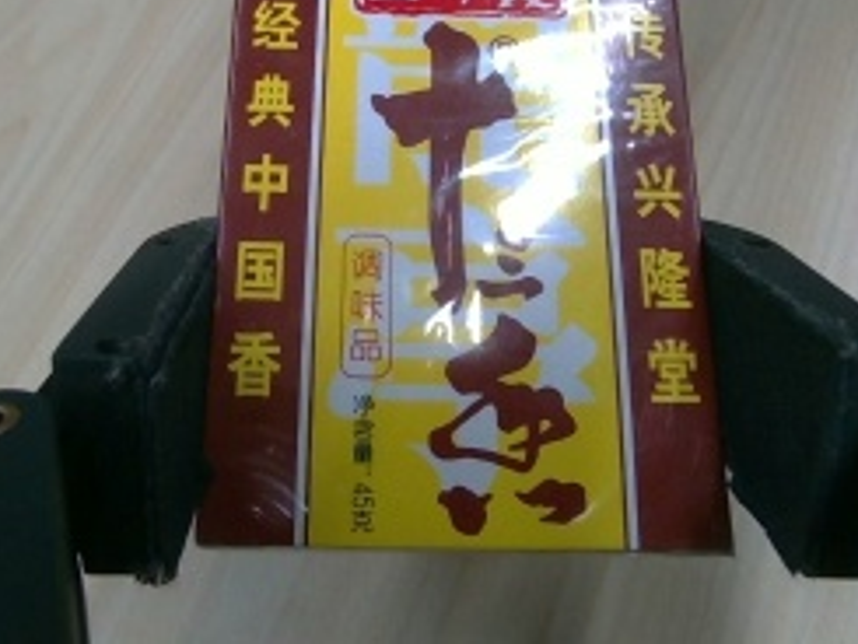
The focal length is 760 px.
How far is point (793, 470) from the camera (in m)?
0.070
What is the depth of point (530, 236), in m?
0.080
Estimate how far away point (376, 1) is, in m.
0.088
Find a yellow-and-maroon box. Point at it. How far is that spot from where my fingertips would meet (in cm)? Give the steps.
Where the fingertips would meet: pixel (450, 274), depth ~ 11.4 cm
Yellow-and-maroon box: pixel (464, 369), depth ~ 7.6 cm
Forward = object depth - fingertip depth = 7.6 - 11.4 = -3.8 cm
Right of the fingertips ~ -0.2 cm
Down from the fingertips ~ 0.7 cm
Straight-line distance = sqrt(forward**2 + right**2 + down**2) = sqrt((-3.8)**2 + (-0.2)**2 + 0.7**2) = 3.9 cm
